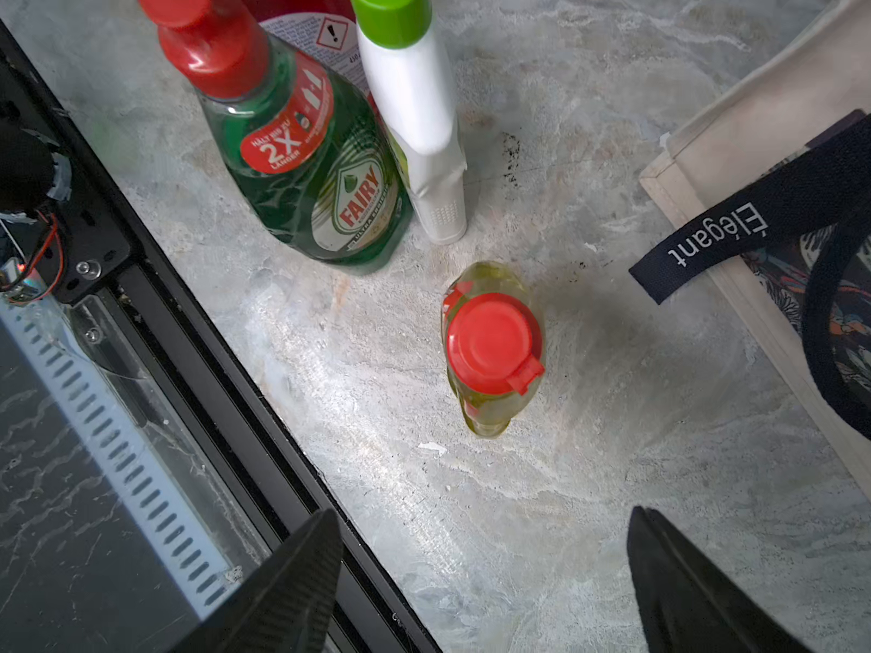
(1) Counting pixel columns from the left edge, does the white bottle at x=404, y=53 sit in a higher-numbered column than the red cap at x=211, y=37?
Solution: yes
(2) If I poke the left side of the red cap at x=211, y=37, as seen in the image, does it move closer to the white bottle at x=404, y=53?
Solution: yes
